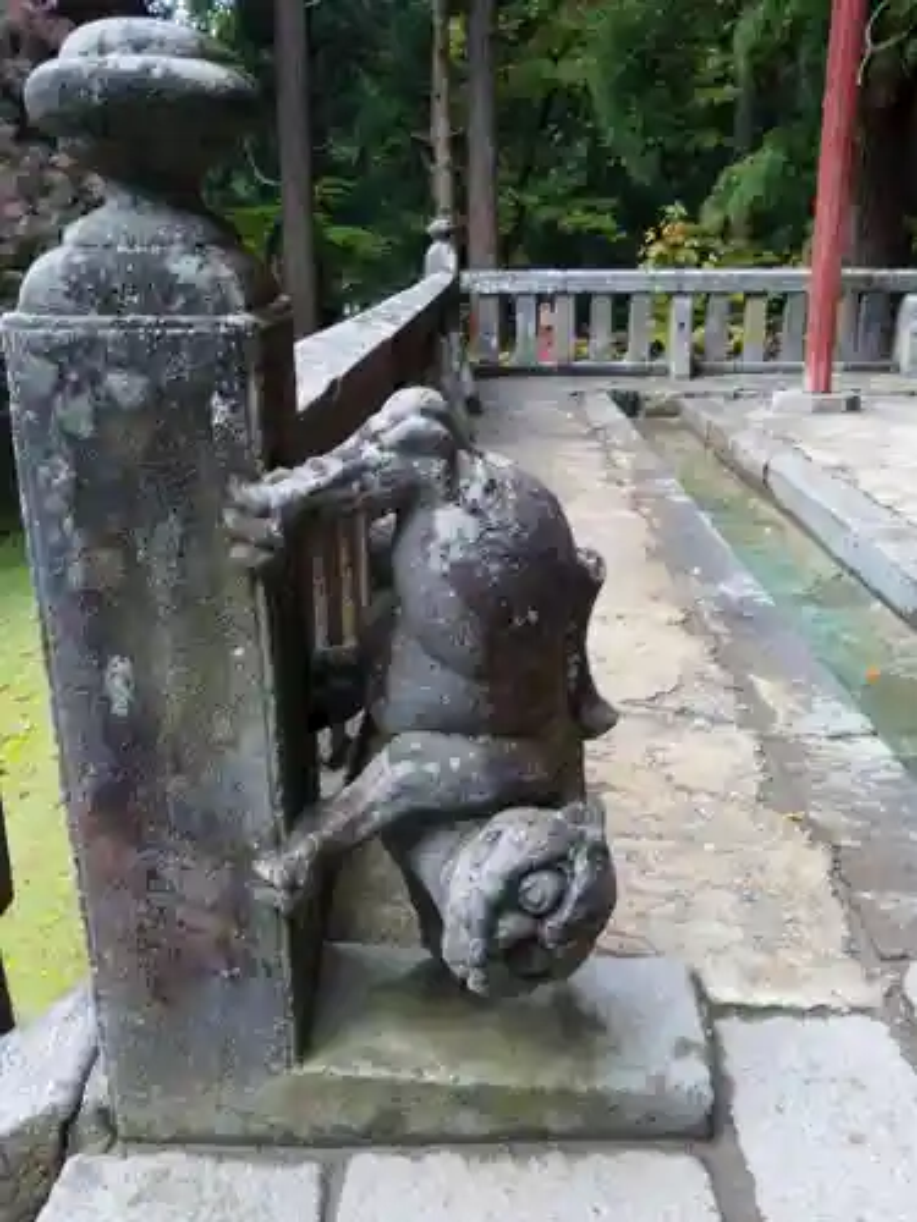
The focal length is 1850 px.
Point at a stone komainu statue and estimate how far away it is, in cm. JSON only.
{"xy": [458, 697], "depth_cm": 176.9}
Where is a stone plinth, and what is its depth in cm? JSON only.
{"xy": [495, 1059], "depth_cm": 188.3}
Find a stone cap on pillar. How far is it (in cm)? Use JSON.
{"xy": [147, 172], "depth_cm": 165.4}
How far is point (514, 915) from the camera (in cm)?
174.5
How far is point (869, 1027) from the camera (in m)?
2.038
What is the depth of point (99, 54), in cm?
161.6
